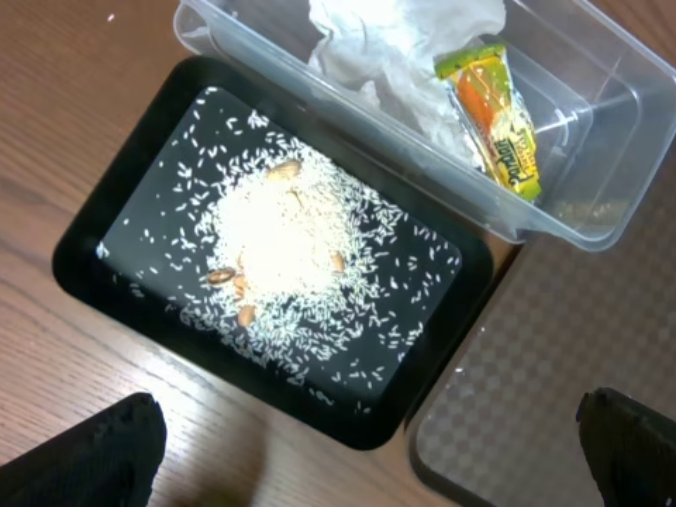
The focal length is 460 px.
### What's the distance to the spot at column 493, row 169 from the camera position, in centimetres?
approximately 35.9 cm

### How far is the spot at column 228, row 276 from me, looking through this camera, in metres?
approximately 0.358 m

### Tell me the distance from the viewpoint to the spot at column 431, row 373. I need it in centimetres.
approximately 37.2 cm

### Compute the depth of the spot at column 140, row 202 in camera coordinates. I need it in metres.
approximately 0.347 m

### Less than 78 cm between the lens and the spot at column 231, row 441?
yes

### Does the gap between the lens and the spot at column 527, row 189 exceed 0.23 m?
yes

